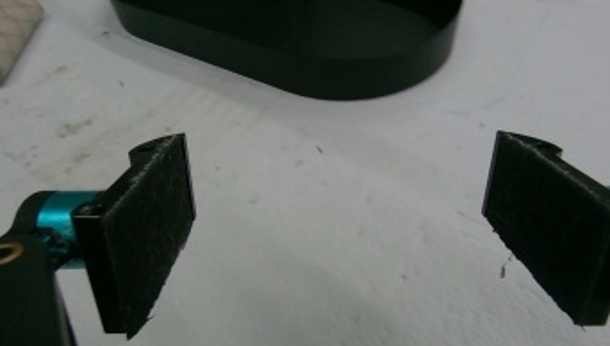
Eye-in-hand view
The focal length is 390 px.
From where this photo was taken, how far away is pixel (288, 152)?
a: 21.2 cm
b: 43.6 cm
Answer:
a
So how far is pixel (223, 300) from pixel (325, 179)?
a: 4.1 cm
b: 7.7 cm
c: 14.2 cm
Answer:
b
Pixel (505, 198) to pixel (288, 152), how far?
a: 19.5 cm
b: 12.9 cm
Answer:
b
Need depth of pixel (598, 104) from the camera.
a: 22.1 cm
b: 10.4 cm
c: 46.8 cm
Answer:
a
